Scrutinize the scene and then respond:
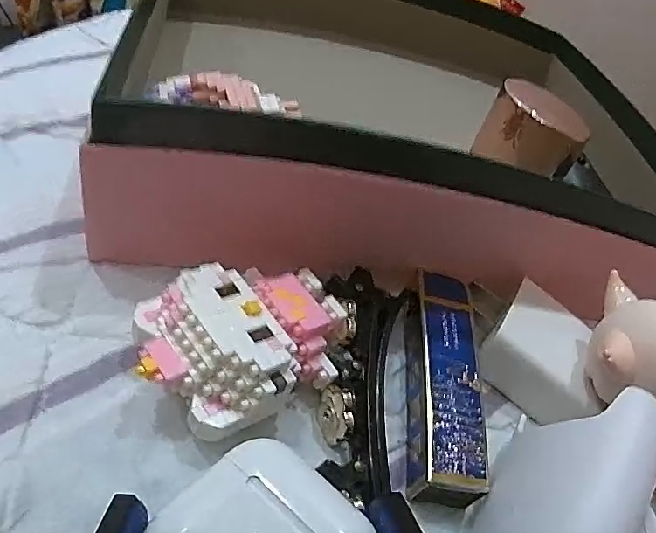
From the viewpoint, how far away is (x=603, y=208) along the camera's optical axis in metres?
0.179

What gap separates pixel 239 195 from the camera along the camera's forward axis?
0.158 meters

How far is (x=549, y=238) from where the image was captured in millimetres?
185

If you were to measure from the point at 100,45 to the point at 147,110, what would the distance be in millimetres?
182

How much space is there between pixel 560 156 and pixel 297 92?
0.135 m

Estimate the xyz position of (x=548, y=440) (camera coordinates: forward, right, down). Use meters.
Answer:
(0.130, 0.060, 0.043)

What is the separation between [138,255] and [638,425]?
0.156 m

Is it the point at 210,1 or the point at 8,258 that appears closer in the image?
the point at 8,258

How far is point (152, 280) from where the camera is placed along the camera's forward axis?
0.167m

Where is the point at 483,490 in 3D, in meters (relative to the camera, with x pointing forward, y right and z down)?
(0.136, 0.045, 0.060)

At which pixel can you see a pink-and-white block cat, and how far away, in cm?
(240, 335), 13.2 cm

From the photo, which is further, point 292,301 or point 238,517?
point 292,301

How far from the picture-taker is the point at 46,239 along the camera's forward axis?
0.165m

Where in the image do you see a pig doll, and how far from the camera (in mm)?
(642, 353), 144 mm

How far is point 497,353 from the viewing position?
6.81 inches

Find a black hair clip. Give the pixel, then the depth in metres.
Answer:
(354, 353), 0.158 metres

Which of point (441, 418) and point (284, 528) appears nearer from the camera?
point (284, 528)

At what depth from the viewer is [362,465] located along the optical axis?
132mm

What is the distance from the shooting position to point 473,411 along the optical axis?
152 millimetres

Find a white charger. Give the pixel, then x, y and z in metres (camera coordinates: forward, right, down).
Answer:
(581, 528), at (0.104, 0.061, 0.056)

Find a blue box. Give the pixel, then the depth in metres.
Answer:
[454, 388], 0.155 metres

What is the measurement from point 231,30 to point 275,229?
0.207 meters
